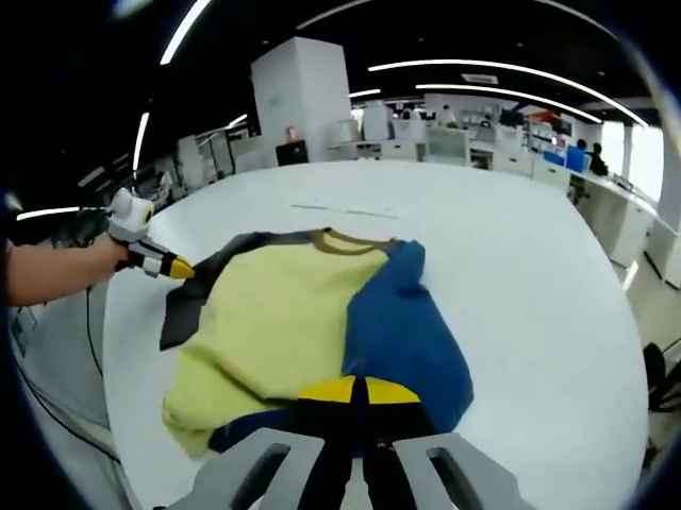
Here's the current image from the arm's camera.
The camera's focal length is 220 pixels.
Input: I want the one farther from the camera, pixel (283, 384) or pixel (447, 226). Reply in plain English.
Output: That would be pixel (447, 226).
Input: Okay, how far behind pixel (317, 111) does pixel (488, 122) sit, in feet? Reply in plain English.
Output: Roughly 4.6 ft farther from the camera.
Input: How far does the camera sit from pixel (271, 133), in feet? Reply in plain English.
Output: About 9.2 ft.
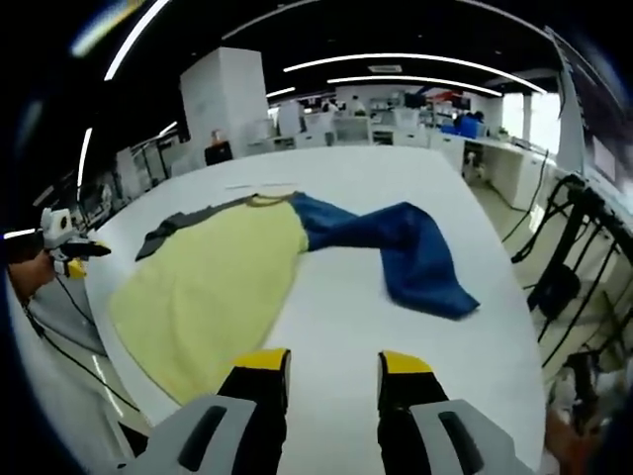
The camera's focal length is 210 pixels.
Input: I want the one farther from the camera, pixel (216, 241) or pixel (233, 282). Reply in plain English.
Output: That would be pixel (216, 241).
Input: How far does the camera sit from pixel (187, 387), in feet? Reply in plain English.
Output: About 0.4 ft.
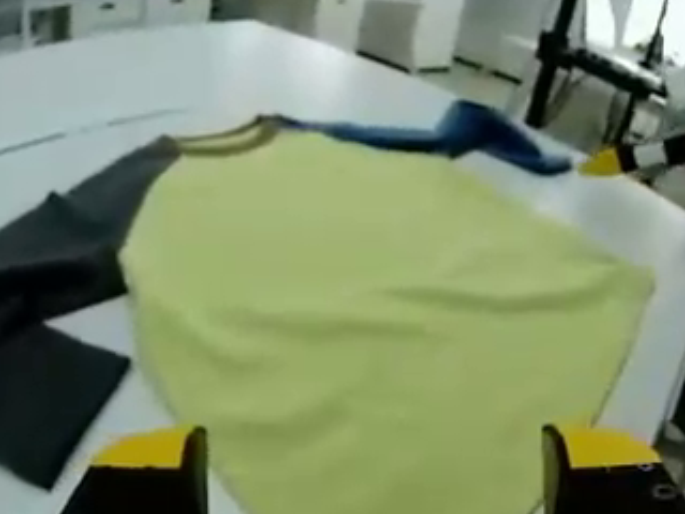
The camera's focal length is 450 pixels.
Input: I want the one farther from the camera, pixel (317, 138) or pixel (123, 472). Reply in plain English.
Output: That would be pixel (317, 138).
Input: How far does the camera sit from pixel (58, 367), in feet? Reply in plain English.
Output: About 0.7 ft.
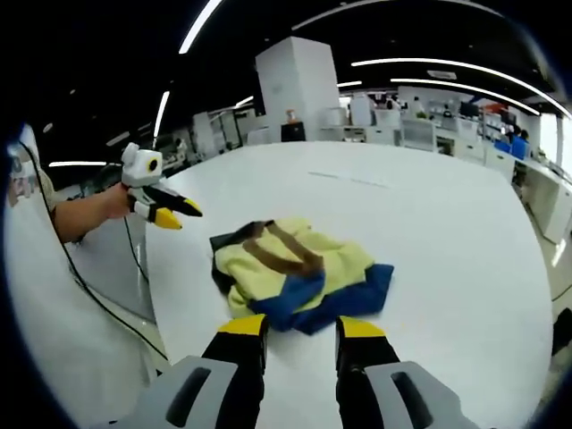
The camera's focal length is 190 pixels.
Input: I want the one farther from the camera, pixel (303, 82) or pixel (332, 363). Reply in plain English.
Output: That would be pixel (303, 82).
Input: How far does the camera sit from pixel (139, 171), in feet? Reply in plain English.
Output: About 0.8 ft.
